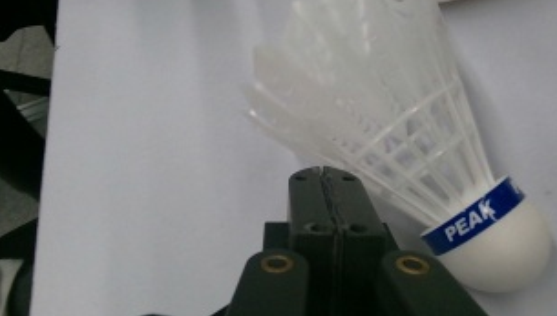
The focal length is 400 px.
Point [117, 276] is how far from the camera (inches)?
Approximately 5.4 inches.

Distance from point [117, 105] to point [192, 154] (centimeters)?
About 5.0 centimeters, straight-line.

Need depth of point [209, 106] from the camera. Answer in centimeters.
Somewhere near 16.2 centimeters.

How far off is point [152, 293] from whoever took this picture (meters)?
Approximately 0.130 meters.

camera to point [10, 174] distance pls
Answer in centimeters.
Roughly 41.4 centimeters.

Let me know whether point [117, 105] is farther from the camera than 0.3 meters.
no

